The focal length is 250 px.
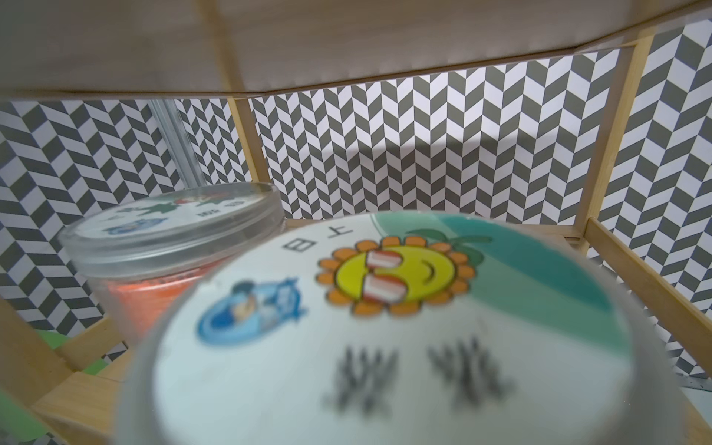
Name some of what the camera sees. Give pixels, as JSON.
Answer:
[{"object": "sunflower lid", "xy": [385, 307]}]

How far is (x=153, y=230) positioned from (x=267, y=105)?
0.438 m

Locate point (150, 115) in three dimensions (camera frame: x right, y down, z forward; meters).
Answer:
(-0.452, -0.222, 0.496)

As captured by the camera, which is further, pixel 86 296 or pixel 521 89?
pixel 86 296

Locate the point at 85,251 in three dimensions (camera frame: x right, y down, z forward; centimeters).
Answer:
(-10.4, 0.6, 8.9)

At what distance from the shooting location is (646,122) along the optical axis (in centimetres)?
30.5

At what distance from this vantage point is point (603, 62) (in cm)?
29.2

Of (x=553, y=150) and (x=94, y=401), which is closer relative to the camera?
(x=94, y=401)

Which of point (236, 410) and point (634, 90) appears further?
point (634, 90)

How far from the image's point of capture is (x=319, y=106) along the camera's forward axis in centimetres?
42.3

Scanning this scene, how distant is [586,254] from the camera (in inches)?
9.19

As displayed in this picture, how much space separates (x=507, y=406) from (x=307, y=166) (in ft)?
1.624

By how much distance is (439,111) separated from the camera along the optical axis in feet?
1.203

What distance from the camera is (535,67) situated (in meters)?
0.312

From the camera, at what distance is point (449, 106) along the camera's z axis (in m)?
0.360

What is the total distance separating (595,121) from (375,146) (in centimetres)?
30.0

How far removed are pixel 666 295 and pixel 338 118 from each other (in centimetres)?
42.0

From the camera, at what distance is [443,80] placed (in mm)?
347
